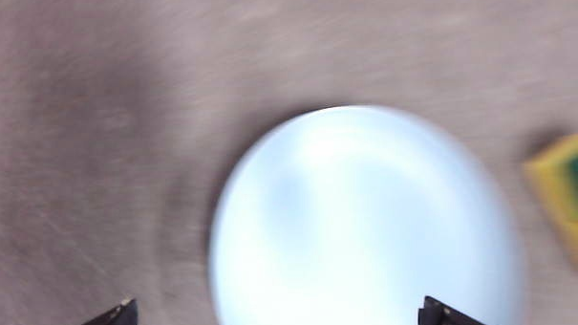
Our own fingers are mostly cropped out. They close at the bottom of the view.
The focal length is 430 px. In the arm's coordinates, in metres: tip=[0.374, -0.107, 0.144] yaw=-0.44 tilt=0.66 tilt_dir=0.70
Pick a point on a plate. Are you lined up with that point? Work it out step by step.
Plate: pixel (355, 212)
Going straight down, the gripper lands at: (218, 320)
Gap right in the picture ≈ 0.094 m
Gap up in the picture ≈ 0.071 m
Picture right, in the arm's axes = (cos(yaw), sin(yaw)) = (cos(-0.44), sin(-0.44)) = (0.905, -0.426)
Picture up, in the arm's axes = (-sin(yaw), cos(yaw)) = (0.426, 0.905)
Move = gap right × picture right + gap up × picture up = 0.094 × (0.905, -0.426) + 0.071 × (0.426, 0.905) = (0.115, 0.024) m
Target = tip + move = (0.374, -0.107) + (0.115, 0.024) = (0.489, -0.083) m
Length of the move = √(0.115² + 0.024²) = 0.117 m
Lined up (within 0.02 m)? 0.117 ≥ 0.02, so no
